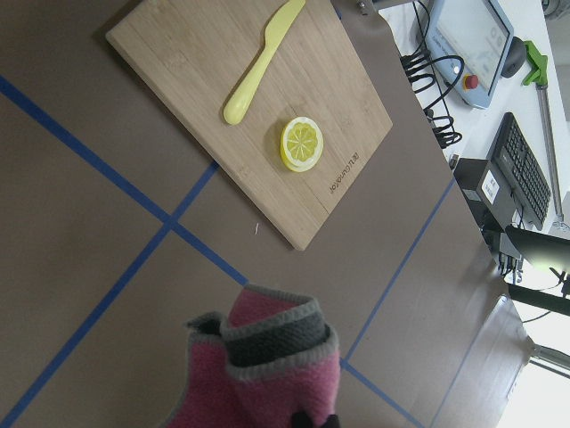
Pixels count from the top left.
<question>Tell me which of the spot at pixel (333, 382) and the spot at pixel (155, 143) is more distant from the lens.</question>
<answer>The spot at pixel (155, 143).</answer>
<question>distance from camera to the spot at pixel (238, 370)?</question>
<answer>151 millimetres.</answer>
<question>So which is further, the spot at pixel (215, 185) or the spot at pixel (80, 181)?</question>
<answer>The spot at pixel (215, 185).</answer>
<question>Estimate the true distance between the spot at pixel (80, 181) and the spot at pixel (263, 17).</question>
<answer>251 millimetres.</answer>
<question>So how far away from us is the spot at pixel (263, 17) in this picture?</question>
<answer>441 millimetres.</answer>
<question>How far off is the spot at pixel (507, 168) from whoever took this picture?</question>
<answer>1083 millimetres.</answer>
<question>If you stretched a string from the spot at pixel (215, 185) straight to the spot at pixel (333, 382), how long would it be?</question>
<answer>335 millimetres.</answer>
